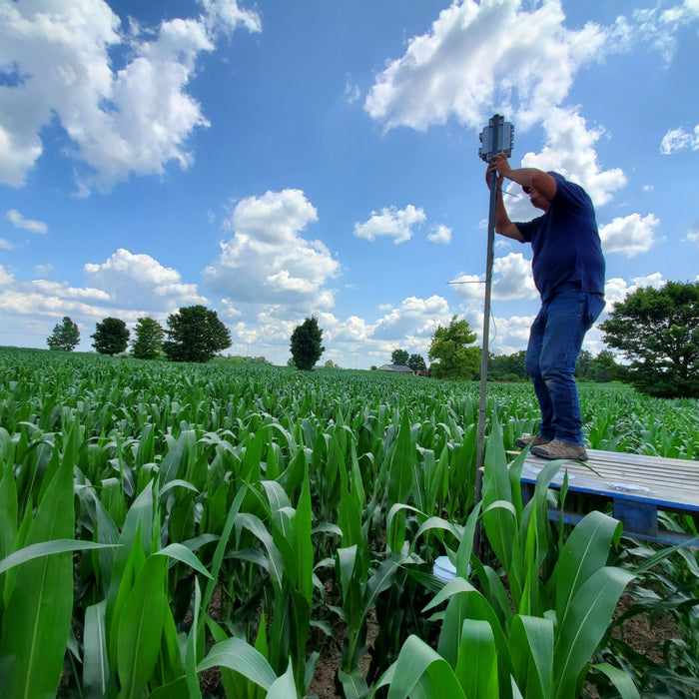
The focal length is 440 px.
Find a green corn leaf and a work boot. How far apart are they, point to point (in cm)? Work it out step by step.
Green corn leaf: pixel (141, 628), depth ≈ 117.3 cm
Work boot: pixel (560, 450), depth ≈ 247.4 cm
Offset in the image plane ≈ 177.0 cm
Depth offset = 247.4 − 117.3 = 130.1 cm
Distance = √(offset in the image plane² + depth offset²) = √(177.0² + 130.1²) = 219.7 cm
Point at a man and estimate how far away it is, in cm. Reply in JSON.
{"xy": [558, 294], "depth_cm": 264.2}
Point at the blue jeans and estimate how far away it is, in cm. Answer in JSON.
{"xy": [560, 359], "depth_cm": 255.5}
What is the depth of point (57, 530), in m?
1.19
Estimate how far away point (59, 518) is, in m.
1.19
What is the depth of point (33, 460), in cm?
208.9
